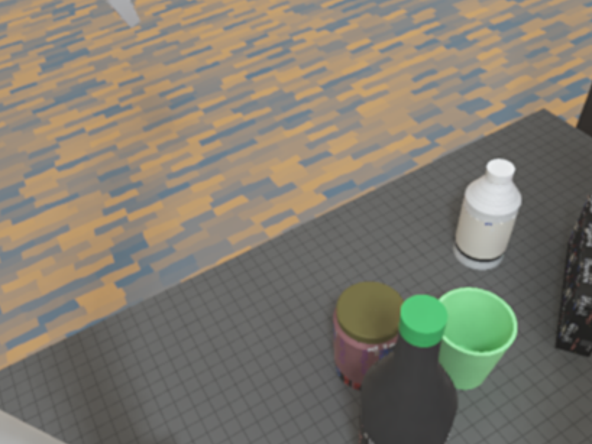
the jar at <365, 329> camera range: 588 millimeters
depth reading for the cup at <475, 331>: 674 millimeters
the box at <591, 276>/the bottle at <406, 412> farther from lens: The box
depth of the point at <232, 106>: 2366 millimeters
